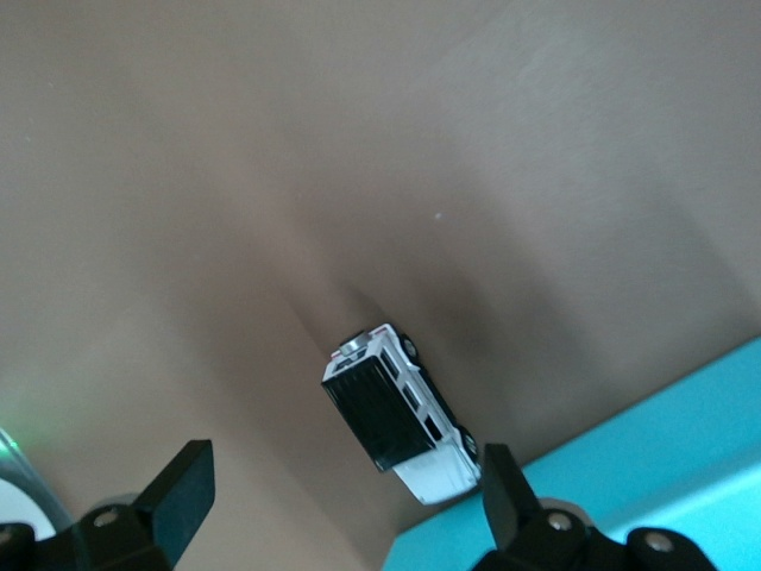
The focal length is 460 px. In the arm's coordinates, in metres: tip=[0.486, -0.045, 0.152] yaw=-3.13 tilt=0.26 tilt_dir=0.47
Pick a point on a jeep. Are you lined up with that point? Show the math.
Jeep: at (403, 413)
Going straight down, the gripper lands at: (419, 322)
Error right in the image ~ 0.000 m
Error up in the image ~ -0.036 m
Image right, in the arm's axes = (cos(yaw), sin(yaw)) = (cos(-3.13), sin(-3.13)) = (-1.000, -0.012)
Image up, in the arm's axes = (-sin(yaw), cos(yaw)) = (0.012, -1.000)
Move = error right * image right + error up * image up = 0.000 * (-1.000, -0.012) + (-0.036) * (0.012, -1.000) = (0.000, 0.036) m
Goal = tip + move = (0.486, -0.045) + (0.000, 0.036) = (0.486, -0.009) m
Length of the move = sqrt(0.000**2 + 0.036**2) = 0.036 m
Lined up (within 0.02 m)? 0.036 >= 0.02, so no
